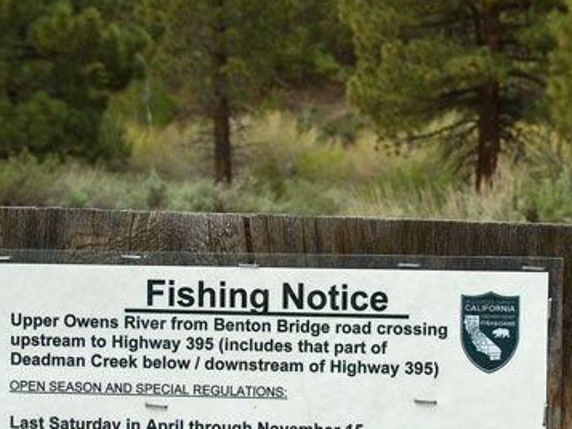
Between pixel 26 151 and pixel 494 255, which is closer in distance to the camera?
pixel 494 255

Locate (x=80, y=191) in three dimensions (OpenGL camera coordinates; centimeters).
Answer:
(-195, 21, -1418)

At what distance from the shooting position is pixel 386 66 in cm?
1824

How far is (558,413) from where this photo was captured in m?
1.54

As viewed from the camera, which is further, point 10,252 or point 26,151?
point 26,151

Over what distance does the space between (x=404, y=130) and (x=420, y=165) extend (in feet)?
3.68

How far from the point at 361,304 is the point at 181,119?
30.4 metres

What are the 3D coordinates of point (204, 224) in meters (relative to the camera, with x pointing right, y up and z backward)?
(-0.09, -0.01, -1.58)

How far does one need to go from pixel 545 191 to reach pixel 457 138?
10.0 meters

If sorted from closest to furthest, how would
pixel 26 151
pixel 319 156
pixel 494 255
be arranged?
pixel 494 255, pixel 26 151, pixel 319 156

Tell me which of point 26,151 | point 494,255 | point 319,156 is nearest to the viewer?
point 494,255

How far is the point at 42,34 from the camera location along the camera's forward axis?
1637cm

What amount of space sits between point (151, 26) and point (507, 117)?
28.5 ft

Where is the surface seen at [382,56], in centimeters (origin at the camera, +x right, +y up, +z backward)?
(123, 201, -1861)

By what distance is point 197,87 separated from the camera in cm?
2348

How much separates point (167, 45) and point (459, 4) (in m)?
5.91

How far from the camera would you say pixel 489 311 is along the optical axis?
5.05 feet

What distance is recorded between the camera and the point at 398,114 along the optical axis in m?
18.6

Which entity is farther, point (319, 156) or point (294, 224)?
point (319, 156)

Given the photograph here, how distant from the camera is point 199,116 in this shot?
28612mm

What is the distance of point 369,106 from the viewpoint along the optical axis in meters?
18.6

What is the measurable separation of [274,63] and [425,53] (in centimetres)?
509

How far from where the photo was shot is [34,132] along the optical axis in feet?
54.4
